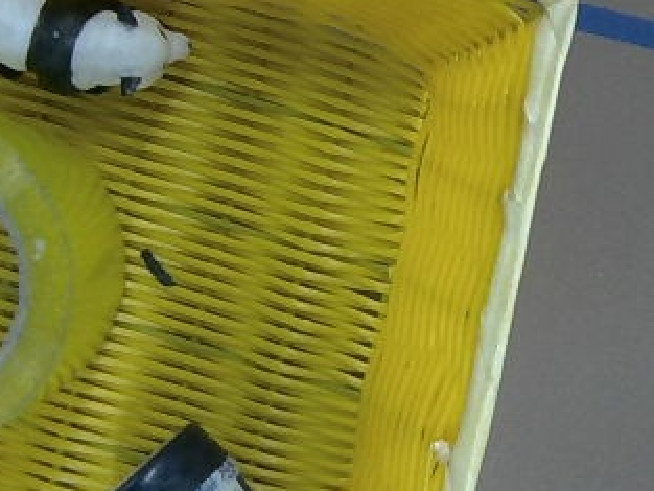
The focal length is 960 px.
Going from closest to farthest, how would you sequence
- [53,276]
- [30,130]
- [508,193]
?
[508,193]
[53,276]
[30,130]

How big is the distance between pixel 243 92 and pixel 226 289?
0.072m

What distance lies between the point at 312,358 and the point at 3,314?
0.381ft

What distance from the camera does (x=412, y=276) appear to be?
333 mm

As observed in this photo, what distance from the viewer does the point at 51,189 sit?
31.4 cm

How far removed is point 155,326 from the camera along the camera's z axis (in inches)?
14.24

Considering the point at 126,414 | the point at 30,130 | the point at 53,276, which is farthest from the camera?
the point at 126,414

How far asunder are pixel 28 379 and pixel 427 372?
4.94 inches

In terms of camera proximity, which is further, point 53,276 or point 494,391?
point 53,276

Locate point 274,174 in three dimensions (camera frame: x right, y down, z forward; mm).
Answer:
(-19, -26, 350)

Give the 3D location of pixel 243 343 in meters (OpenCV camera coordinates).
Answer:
(-0.030, 0.035, 0.359)

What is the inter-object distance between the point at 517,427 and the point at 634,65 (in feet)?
0.461

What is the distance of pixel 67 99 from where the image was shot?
0.357 meters

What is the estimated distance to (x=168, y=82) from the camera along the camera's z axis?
1.152ft

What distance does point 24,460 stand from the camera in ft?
1.219

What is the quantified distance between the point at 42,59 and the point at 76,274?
70mm

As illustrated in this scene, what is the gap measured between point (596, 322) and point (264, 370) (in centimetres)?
12.3

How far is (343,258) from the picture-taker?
1.148ft

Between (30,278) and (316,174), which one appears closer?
(30,278)

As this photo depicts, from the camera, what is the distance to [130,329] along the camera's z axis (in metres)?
0.363

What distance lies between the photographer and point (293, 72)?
346mm

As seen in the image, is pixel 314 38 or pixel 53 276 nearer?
pixel 53 276

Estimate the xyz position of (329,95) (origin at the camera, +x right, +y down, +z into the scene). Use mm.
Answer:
(1, -54, 345)
